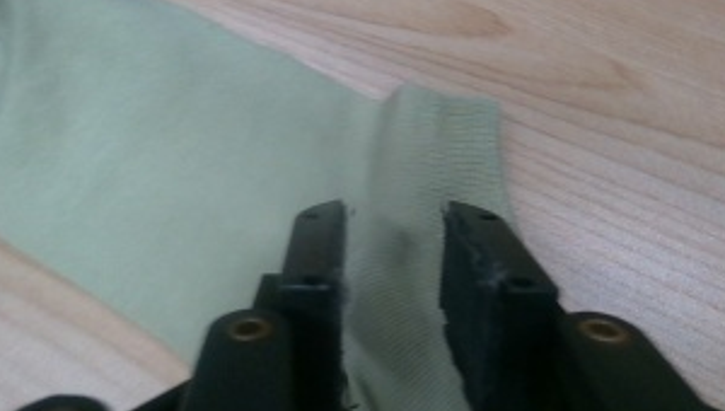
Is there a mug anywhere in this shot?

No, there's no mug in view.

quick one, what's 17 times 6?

17 times 6 is 102.

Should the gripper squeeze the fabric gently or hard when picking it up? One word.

Gently

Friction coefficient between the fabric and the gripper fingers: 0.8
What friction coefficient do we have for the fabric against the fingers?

The friction coefficient is 0.8.

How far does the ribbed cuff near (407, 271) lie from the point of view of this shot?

4.0 inches

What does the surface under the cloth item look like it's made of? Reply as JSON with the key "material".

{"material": "wood"}

